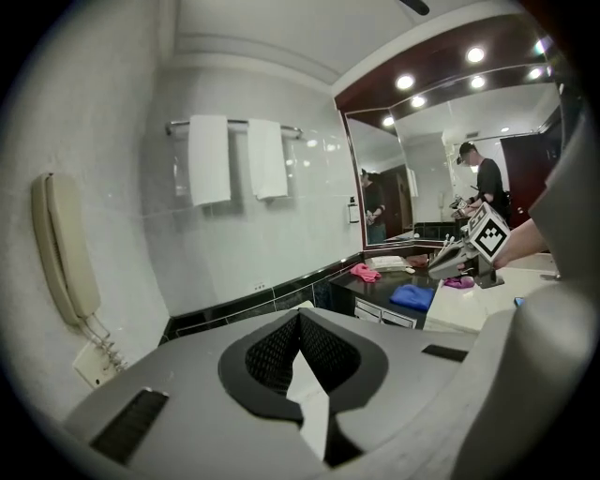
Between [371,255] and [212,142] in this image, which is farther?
[371,255]

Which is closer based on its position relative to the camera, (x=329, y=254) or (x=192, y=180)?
(x=192, y=180)

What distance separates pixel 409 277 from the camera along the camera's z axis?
0.643 metres

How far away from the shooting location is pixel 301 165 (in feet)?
2.265

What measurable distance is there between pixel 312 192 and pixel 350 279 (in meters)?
0.542

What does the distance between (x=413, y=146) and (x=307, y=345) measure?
2330mm

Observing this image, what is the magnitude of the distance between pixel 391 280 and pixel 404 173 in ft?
2.517

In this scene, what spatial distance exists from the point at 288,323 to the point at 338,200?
840mm

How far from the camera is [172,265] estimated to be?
42.4cm

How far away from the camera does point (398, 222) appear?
901mm

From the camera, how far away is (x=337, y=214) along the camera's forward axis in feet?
2.736

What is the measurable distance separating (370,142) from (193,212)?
1173 millimetres

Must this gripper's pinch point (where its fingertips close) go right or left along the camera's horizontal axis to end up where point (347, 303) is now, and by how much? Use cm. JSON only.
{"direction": "right", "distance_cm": 26.8}

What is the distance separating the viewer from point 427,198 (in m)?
1.426

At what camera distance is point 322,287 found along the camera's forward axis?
0.801m

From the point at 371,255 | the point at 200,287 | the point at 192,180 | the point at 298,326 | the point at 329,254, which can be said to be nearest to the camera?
the point at 298,326

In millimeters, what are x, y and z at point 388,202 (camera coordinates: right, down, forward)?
(649, -257, 900)

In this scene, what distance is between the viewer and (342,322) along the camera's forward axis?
8.2 centimetres

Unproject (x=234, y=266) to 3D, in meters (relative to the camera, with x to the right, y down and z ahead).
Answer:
(-0.258, 0.119, 0.549)

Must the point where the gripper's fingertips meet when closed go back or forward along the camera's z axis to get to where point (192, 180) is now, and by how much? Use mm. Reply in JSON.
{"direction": "forward", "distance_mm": 276}

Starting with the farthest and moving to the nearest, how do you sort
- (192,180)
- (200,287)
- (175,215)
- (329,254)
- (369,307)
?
(329,254)
(369,307)
(200,287)
(175,215)
(192,180)

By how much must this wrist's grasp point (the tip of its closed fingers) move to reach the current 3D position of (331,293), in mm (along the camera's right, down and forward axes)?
(200, 294, 721)

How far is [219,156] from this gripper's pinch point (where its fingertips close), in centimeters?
53.4

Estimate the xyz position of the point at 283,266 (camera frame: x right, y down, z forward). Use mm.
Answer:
(-67, 138, 665)

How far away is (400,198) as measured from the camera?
34.48 inches

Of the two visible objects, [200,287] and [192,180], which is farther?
[200,287]

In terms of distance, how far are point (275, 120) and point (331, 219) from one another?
621mm
